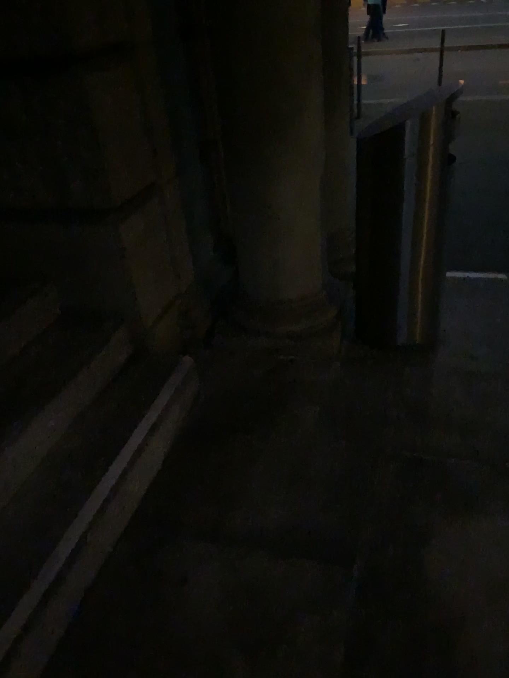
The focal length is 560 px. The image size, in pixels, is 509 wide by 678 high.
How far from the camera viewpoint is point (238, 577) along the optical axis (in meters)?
1.60

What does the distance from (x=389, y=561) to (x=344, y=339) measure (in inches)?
45.0

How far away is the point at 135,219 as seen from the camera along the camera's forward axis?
223 centimetres

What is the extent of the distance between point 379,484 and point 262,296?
3.27ft

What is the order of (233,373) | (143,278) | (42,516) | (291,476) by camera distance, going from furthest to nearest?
1. (233,373)
2. (143,278)
3. (291,476)
4. (42,516)

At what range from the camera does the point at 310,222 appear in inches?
91.4

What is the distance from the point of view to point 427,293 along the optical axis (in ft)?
7.63

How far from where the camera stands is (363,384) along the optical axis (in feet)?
7.52

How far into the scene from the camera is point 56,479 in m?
1.78

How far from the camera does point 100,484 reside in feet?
5.70

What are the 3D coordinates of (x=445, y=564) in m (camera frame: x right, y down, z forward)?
(0.54, 0.65, 1.57)

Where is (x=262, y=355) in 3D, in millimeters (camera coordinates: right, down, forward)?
(41, 105, 2547)

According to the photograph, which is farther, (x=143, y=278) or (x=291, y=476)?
(x=143, y=278)

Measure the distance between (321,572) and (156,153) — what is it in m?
1.67

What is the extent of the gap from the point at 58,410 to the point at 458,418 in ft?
4.68

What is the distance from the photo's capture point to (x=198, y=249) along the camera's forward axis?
8.77 feet

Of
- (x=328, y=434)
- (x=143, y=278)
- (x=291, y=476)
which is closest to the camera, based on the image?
(x=291, y=476)

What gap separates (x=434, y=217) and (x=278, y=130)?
2.22 ft

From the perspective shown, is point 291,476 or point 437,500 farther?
point 291,476

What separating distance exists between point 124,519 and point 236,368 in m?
0.89

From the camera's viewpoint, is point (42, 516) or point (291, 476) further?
point (291, 476)

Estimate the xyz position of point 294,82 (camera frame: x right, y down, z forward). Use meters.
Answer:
(0.15, -0.91, 2.04)

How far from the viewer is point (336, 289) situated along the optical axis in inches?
115
